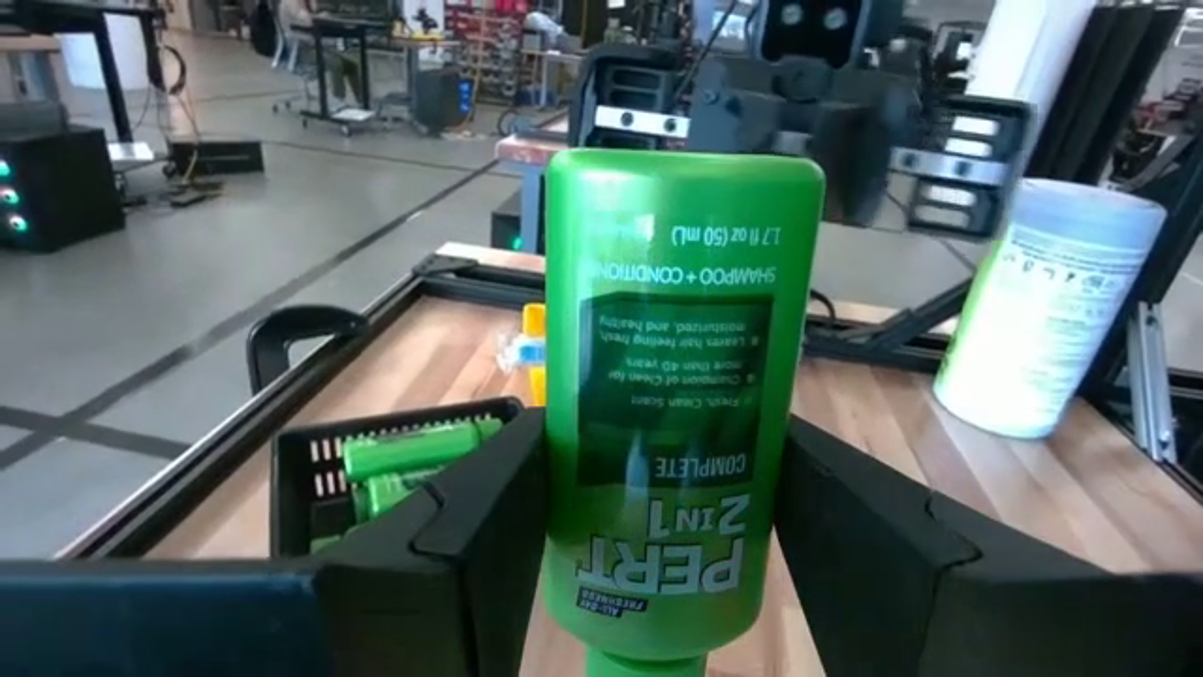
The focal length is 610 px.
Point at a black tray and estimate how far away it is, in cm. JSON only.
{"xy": [311, 488], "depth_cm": 37.7}
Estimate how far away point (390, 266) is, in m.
3.014
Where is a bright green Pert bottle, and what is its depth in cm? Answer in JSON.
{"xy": [683, 228], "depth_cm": 7.4}
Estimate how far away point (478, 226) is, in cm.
369.2
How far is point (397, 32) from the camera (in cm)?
529.8
